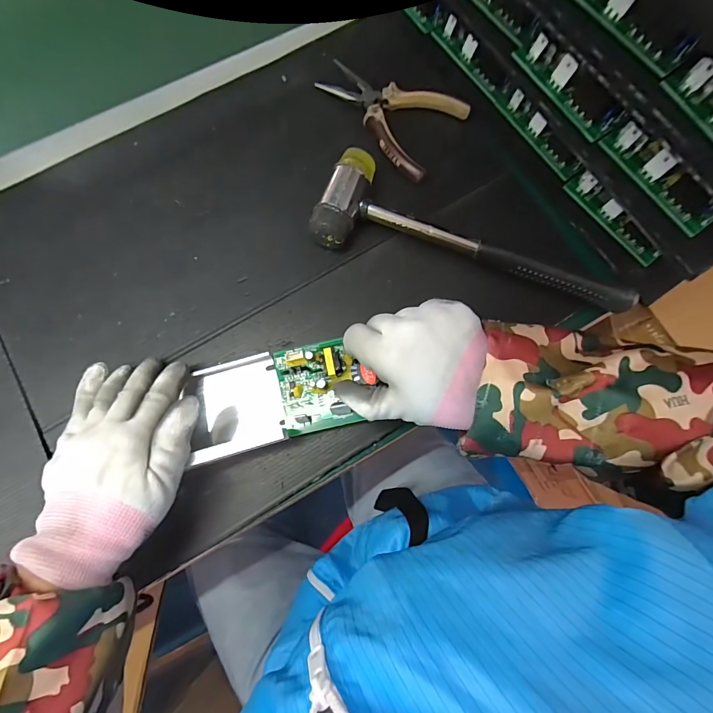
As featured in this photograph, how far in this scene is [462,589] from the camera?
0.204 m

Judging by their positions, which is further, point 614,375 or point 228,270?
point 228,270

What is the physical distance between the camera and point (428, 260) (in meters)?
0.375

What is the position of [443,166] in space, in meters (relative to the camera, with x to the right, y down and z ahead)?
(0.086, -0.188, 0.390)

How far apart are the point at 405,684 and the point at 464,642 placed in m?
0.031

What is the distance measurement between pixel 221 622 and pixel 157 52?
815 millimetres

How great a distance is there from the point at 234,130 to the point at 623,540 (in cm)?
46.0

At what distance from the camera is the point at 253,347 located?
0.357 m

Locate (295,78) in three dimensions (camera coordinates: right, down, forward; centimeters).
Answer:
(-6.4, -29.3, 41.6)

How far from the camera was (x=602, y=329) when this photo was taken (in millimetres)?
515

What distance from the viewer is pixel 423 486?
50.9 centimetres

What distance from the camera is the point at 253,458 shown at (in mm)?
337

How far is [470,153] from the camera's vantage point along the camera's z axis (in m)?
0.395

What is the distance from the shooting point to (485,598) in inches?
7.70

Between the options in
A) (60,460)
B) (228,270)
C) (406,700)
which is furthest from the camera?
(228,270)

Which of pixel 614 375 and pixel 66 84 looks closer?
pixel 614 375

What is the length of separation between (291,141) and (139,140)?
0.509 ft

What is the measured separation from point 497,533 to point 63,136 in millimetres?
534

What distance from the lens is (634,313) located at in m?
0.481

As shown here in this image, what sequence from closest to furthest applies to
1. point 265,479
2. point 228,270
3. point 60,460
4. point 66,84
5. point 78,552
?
point 78,552, point 60,460, point 265,479, point 228,270, point 66,84

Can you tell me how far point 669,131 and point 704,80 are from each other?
34mm

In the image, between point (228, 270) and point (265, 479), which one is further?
point (228, 270)

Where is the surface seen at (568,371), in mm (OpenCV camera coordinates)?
(135, 9, 252)
